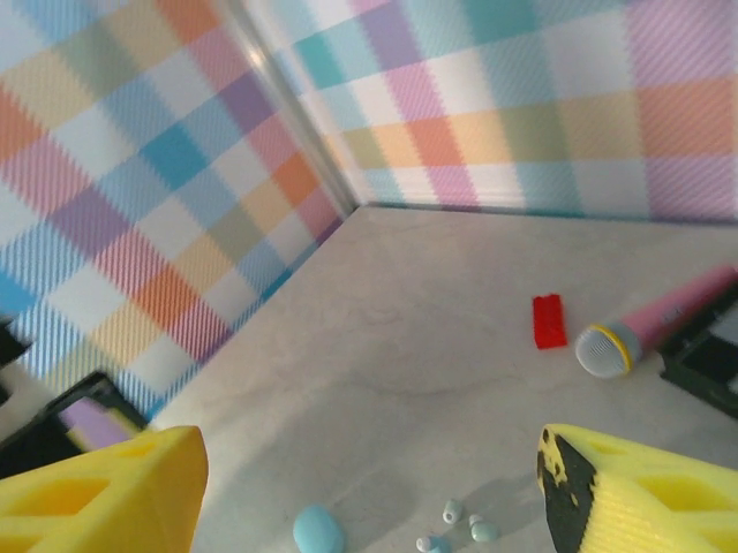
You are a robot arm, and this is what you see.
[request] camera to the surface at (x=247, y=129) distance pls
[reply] 860 mm
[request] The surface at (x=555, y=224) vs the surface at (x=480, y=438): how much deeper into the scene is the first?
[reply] 187 mm
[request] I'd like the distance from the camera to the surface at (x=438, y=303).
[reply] 642 mm
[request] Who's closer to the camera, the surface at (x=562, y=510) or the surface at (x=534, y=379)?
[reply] the surface at (x=562, y=510)
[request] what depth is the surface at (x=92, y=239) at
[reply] 717 mm
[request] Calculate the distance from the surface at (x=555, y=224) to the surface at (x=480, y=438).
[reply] 343 mm
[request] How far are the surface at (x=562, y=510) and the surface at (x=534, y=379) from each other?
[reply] 430 mm
